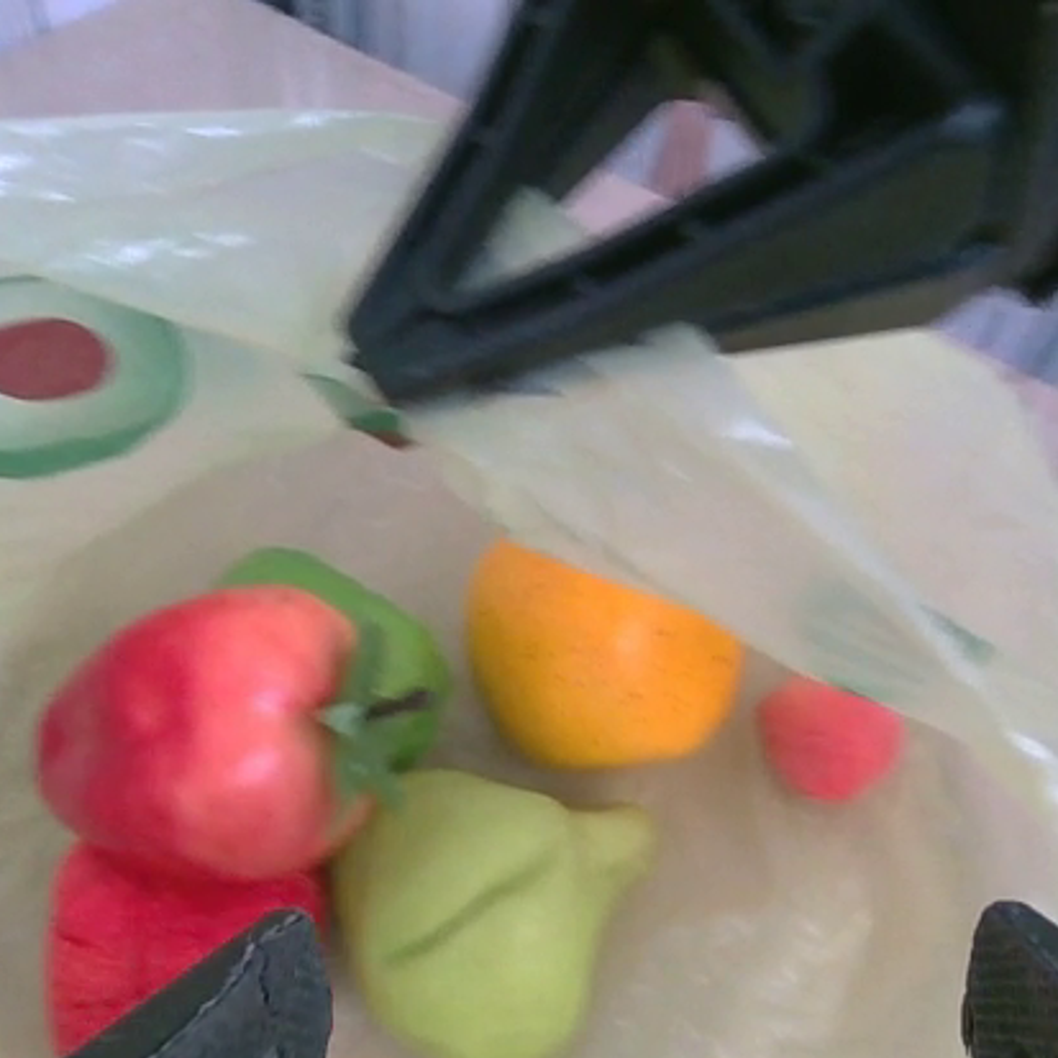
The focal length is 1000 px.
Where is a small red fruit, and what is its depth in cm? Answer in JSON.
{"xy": [828, 736], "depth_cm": 29.0}
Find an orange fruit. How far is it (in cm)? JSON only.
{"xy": [593, 651], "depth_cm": 25.3}
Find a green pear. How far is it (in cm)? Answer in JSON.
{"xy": [475, 910], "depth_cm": 21.4}
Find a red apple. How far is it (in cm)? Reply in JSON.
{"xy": [206, 731], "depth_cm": 18.6}
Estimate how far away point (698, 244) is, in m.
0.11
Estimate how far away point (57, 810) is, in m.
0.20
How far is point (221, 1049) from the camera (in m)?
0.08
